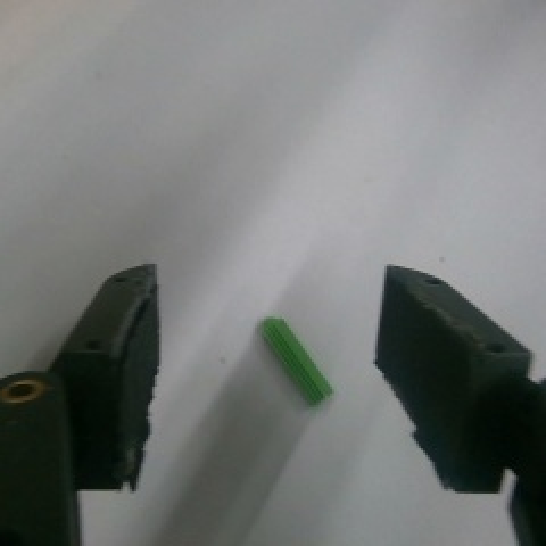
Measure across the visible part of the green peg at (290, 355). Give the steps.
True span ≈ 2.6 cm
Edge pixels: (265, 319), (321, 399)
Span in the image = sqrt((321 - 265)^2 + (399 - 319)^2) = 98 px
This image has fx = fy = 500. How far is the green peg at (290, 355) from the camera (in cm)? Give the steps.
Depth = focal length * true span / span in the image = 500 * 2.6 / 98 = 13.3 cm
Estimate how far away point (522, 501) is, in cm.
6.6
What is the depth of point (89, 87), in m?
0.167
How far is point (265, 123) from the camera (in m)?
0.166
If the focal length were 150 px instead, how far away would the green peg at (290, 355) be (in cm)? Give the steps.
Depth = focal length * true span / span in the image = 150 * 2.6 / 98 = 4.0 cm
